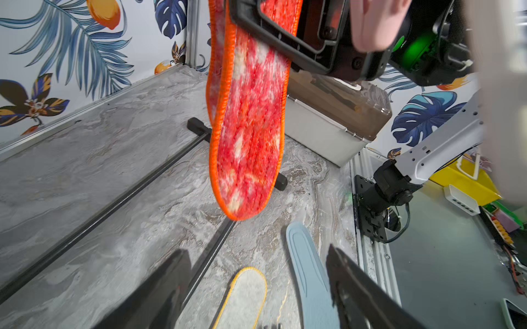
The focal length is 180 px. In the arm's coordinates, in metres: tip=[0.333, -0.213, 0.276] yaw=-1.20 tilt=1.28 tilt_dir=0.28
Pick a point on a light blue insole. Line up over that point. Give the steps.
Light blue insole: at (319, 312)
Spot straight below the gripper: (207, 323)
Error right in the image ≈ 0.190 m
Error up in the image ≈ 0.019 m
Image right, in the arm's axes = (cos(yaw), sin(yaw)) = (cos(-1.20), sin(-1.20)) = (0.362, -0.932)
Image up, in the arm's axes = (-sin(yaw), cos(yaw)) = (0.932, 0.362)
Move = error right * image right + error up * image up = 0.190 * (0.362, -0.932) + 0.019 * (0.932, 0.362) = (0.086, -0.170) m
Target = tip + move = (0.333, -0.213) + (0.086, -0.170) = (0.419, -0.383) m
Distance to move = sqrt(0.086^2 + (-0.170)^2) = 0.191 m
Lined up before the move (within 0.02 m)? 0.191 >= 0.02, so no
